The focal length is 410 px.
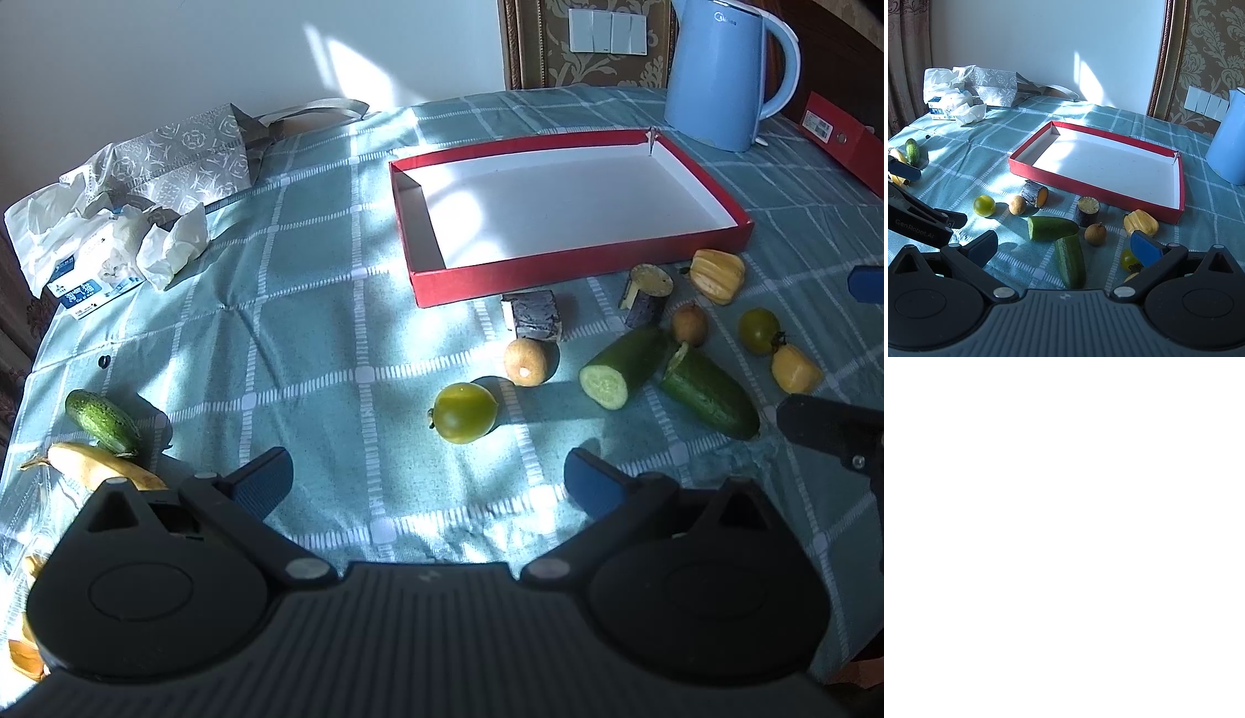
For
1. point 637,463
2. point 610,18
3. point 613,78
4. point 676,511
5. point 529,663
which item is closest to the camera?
point 529,663

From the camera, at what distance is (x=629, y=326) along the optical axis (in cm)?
27.1

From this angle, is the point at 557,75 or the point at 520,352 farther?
the point at 557,75

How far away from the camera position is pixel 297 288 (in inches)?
13.34

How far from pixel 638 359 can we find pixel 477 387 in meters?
0.099

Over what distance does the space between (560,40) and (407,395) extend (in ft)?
2.281

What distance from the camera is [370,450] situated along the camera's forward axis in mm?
238

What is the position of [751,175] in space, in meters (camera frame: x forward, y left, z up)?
(0.377, -0.421, 0.228)

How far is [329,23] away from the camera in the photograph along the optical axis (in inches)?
21.38

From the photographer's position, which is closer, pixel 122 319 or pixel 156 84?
pixel 122 319

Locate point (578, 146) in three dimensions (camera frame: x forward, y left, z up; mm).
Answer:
(392, -166, 226)

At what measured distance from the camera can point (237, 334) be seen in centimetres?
31.6

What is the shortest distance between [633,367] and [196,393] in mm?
307

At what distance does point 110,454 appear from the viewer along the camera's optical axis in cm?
23.8

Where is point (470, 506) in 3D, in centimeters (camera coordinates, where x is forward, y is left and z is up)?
(21.0, -2.3, -8.4)

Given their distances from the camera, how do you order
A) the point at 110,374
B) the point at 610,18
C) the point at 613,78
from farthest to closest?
the point at 613,78 → the point at 610,18 → the point at 110,374

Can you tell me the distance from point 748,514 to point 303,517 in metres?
0.219

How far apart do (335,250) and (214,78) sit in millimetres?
562

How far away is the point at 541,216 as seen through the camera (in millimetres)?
349

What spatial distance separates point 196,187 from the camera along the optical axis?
43.4 cm

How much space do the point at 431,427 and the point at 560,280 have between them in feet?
0.491

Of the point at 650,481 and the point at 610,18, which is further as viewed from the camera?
the point at 610,18

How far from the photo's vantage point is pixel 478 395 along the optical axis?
0.733 ft
